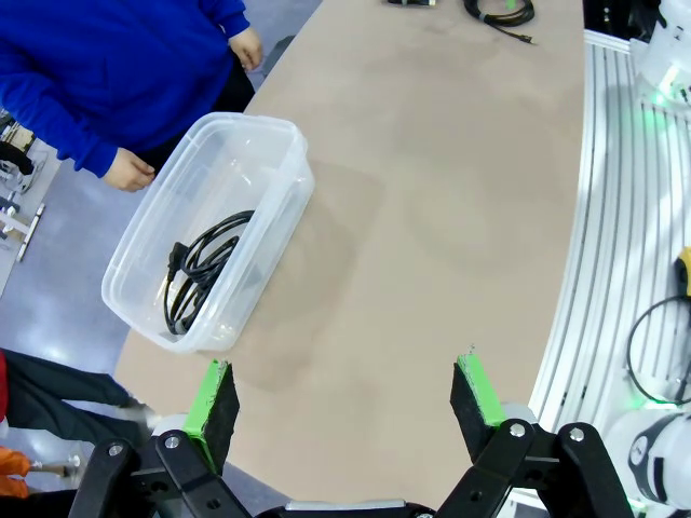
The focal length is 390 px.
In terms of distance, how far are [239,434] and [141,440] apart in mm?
1392

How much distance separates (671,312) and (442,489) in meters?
0.482

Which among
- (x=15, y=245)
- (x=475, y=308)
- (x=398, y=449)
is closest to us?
(x=398, y=449)

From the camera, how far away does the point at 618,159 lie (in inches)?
23.91

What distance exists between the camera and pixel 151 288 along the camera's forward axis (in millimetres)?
567

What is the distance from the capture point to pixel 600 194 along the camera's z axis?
59.7 cm

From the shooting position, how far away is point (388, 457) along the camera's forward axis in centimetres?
42.1

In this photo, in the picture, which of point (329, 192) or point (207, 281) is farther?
point (329, 192)

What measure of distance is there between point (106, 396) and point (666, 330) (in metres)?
1.868

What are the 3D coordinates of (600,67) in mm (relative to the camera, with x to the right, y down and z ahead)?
(600, -464, 686)

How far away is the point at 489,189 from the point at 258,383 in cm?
41.0

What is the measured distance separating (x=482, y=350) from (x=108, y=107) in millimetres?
821

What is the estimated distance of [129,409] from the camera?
5.270ft

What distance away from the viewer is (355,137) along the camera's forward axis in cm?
60.2

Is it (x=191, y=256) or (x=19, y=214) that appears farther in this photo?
(x=19, y=214)

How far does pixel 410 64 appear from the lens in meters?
0.631

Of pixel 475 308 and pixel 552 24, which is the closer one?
pixel 475 308

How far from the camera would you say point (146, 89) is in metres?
0.698

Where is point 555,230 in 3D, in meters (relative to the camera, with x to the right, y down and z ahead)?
(0.277, -0.047, 0.459)

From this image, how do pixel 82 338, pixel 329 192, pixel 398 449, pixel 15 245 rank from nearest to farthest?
1. pixel 398 449
2. pixel 329 192
3. pixel 82 338
4. pixel 15 245

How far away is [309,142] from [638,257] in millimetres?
603

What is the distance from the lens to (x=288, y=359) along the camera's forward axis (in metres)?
0.500

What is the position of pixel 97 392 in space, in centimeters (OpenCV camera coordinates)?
(-103.6, 53.2, 135.9)
